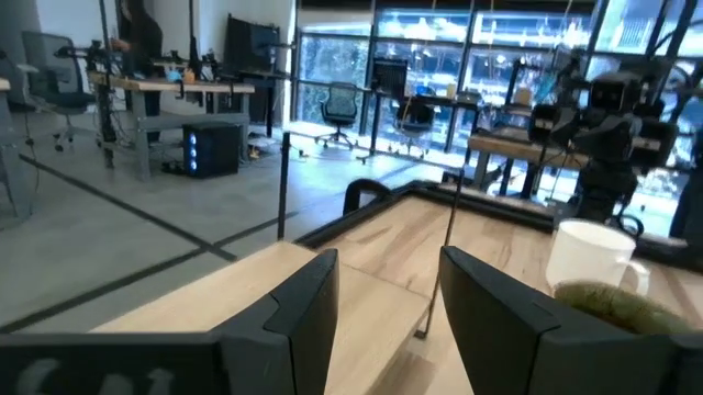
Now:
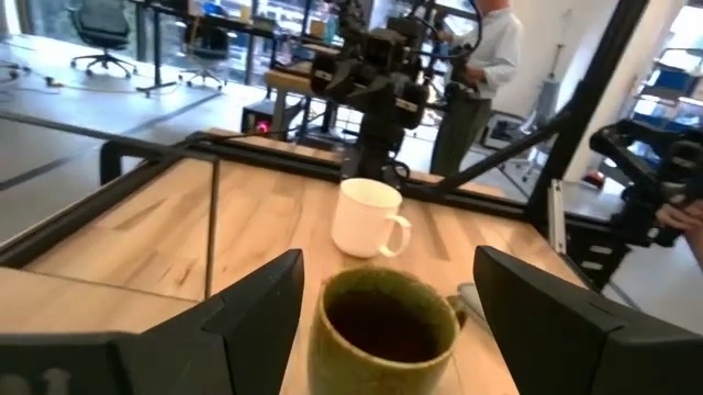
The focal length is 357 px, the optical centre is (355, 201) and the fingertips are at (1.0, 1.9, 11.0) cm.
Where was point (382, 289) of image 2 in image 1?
[617, 312]
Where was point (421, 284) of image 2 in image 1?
[667, 314]
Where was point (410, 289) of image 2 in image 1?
[651, 318]
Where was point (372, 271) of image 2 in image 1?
[608, 289]
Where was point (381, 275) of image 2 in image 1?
[617, 298]
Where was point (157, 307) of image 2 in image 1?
[395, 292]
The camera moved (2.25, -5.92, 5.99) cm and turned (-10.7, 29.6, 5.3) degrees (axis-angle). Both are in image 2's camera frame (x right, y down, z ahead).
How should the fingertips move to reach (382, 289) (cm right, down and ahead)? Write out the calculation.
In image 1: (617, 312)
Lens distortion: small
Without the rotation = (617, 312) rotated by (10.7, -29.6, -5.3) degrees = (397, 215)
Shift in y = 215 - 289 = -74 px
Pixels from centre = 215 - 201 = 14 px
Depth = (focal length * move down - pixels from centre * move ahead) / shift = (357 * (-5.92) - 14 * 5.99) / (-74) = (-2113.44 - 83.86) / (-74) = -2197.3 / (-74) = 29.7 cm
Right of the camera = (x - centre x) * depth / focal length = (382 - 355) * 29.7 / 357 = 2.2 cm
Down from the camera = (y - centre y) * depth / focal length = (289 - 201) * 29.7 / 357 = 7.3 cm
From the fingertips = (right, down, depth) - fingertips = (2.2, 7.3, 29.7) - (1.0, 1.9, 11.0) = (1.2, 5.4, 18.7) cm
Would closing now pinch that exact spot? no
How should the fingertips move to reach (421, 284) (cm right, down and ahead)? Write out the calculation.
In image 1: (667, 314)
Lens distortion: small
Without the rotation = (667, 314) rotated by (10.7, -29.6, -5.3) degrees = (427, 211)
Shift in y = 211 - 284 = -73 px
Pixels from centre = 211 - 201 = 10 px
Depth = (focal length * move down - pixels from centre * move ahead) / shift = (357 * (-5.92) - 10 * 5.99) / (-73) = (-2113.44 - 59.9) / (-73) = -2173.34 / (-73) = 29.8 cm
Right of the camera = (x - centre x) * depth / focal length = (421 - 355) * 29.8 / 357 = 5.5 cm
Down from the camera = (y - centre y) * depth / focal length = (284 - 201) * 29.8 / 357 = 6.9 cm
From the fingertips = (right, down, depth) - fingertips = (5.5, 6.9, 29.8) - (1.0, 1.9, 11.0) = (4.5, 5.0, 18.8) cm
Would closing now pinch that exact spot? no
